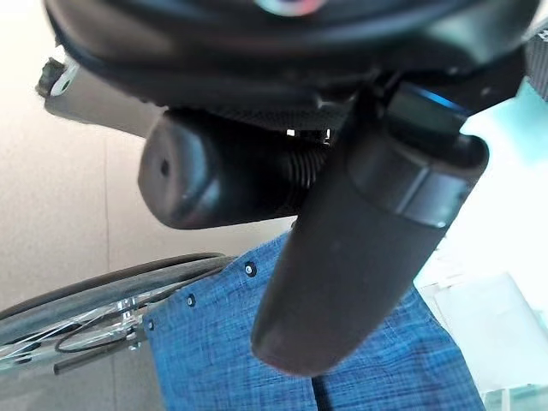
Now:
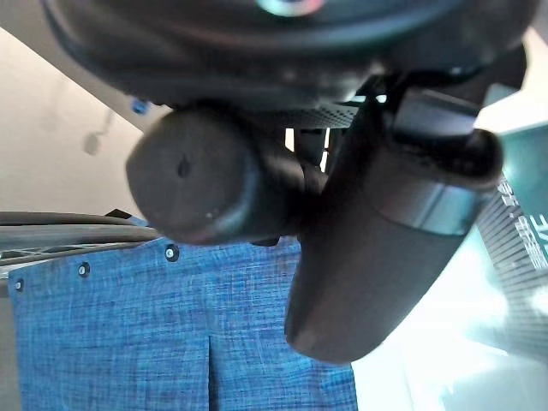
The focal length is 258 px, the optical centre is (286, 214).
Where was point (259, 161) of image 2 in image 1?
on the gripper
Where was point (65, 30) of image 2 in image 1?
on the gripper
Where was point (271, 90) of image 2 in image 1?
on the gripper
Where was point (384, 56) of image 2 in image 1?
on the gripper
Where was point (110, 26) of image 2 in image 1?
on the gripper
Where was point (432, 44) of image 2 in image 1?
on the gripper
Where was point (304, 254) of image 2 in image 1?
on the gripper
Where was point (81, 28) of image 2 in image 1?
on the gripper
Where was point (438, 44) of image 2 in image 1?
on the gripper
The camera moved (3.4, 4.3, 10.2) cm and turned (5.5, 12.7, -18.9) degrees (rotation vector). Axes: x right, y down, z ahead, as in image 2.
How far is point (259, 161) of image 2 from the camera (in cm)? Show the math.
In image 1: it moves with the camera, so can't triangulate
Depth ≈ 5.8 cm
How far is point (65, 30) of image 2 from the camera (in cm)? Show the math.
In image 1: it moves with the camera, so can't triangulate
Depth ≈ 4.1 cm
